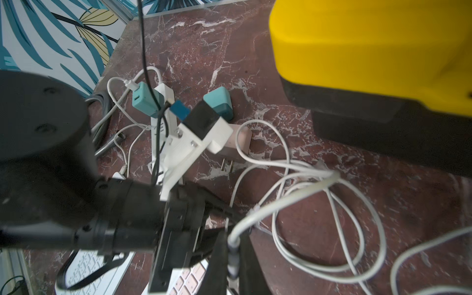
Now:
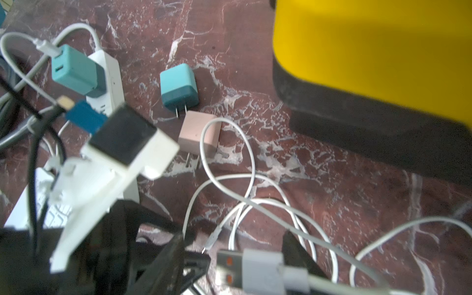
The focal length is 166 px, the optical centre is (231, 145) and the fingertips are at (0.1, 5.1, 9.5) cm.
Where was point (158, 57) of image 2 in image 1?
[202, 84]
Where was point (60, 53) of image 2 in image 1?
[138, 87]
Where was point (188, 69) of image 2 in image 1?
[225, 91]
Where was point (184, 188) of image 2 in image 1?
[220, 189]
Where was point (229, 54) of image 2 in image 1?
[259, 76]
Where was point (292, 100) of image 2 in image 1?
[297, 101]
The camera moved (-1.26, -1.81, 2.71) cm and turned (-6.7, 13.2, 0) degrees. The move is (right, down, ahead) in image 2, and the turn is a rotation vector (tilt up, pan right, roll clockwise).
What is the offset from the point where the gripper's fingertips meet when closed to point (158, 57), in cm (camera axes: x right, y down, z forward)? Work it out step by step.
Same point in image 1: (202, 84)
Lens distortion: small
With the camera's turn undone = (202, 84) rotated by (6.7, -13.2, 0) degrees = (157, 55)
Disparity in y = 55 − 57 = -2 px, too small to triangulate
Estimated depth ≈ 25.1 cm
Right of the camera ≈ -11.1 cm
Down from the camera ≈ -12.4 cm
From the fingertips = (right, down, depth) − fingertips = (-11.1, -12.4, 25.1) − (0.1, 5.1, 9.5) = (-11.2, -17.5, 15.6) cm
If I closed now, would that point be between the fingertips? no
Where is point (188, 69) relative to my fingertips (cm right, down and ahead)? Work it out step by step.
Same point in image 1: (225, 91)
Lens distortion: small
With the camera's turn undone = (225, 91) rotated by (6.7, -13.2, 0) degrees = (184, 66)
Disparity in x = 184 − 188 = -4 px, too small to triangulate
Estimated depth ≈ 20.8 cm
Right of the camera ≈ -5.5 cm
Down from the camera ≈ -8.8 cm
From the fingertips = (right, down, depth) − fingertips = (-5.5, -8.8, 20.8) − (0.1, 5.1, 9.5) = (-5.6, -13.9, 11.3) cm
If I closed now, would that point be between the fingertips? no
